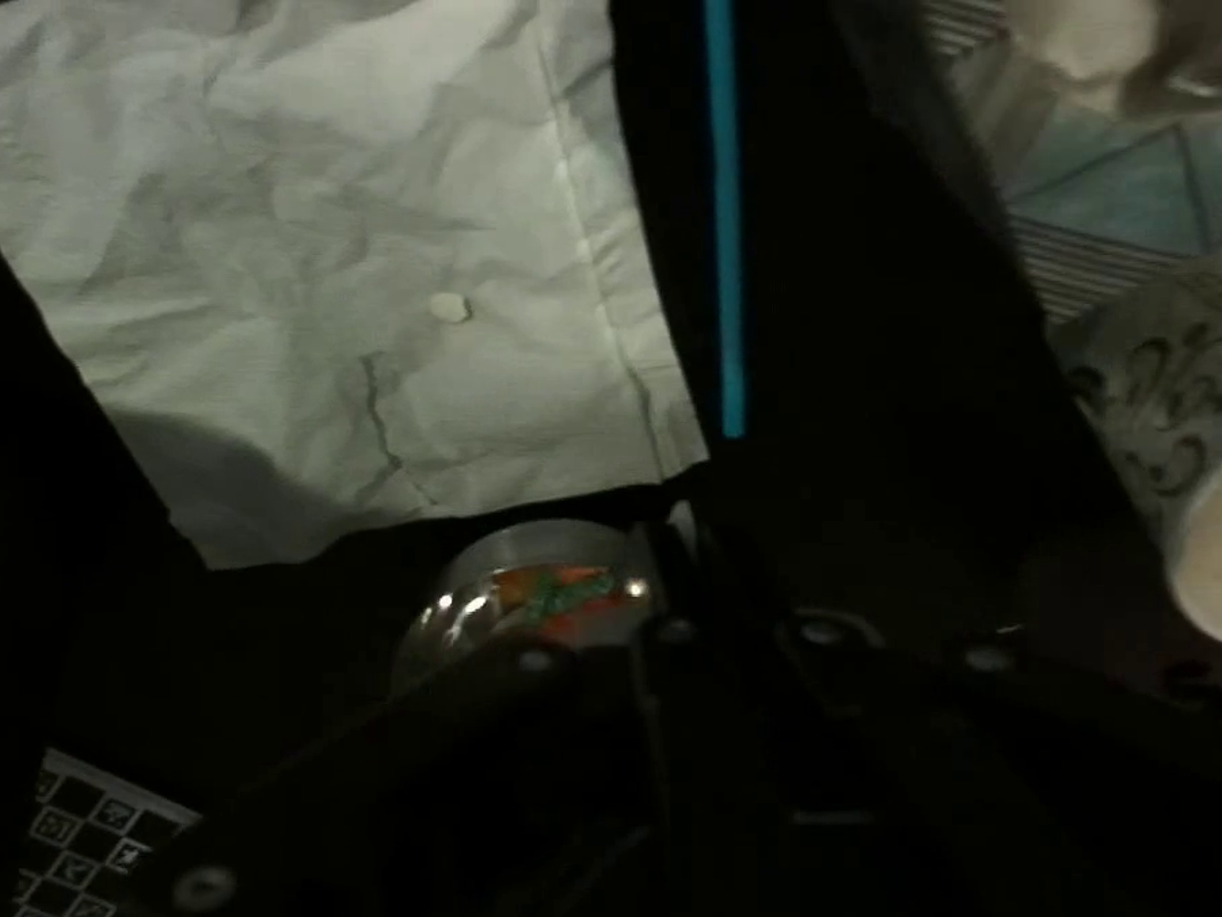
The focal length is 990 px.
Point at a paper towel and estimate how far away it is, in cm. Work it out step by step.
Pixel: (266, 231)
Endpoints: (38, 306), (630, 176)
Size in the image = √((630 - 38)² + (306 - 176)²) = 606 px
True size ≈ 19.8 cm
Depth = focal length × true size / size in the image = 990 × 19.8 / 606 = 32.3 cm
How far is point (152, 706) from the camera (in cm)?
45.0
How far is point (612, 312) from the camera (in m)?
0.323
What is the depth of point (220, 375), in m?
0.344
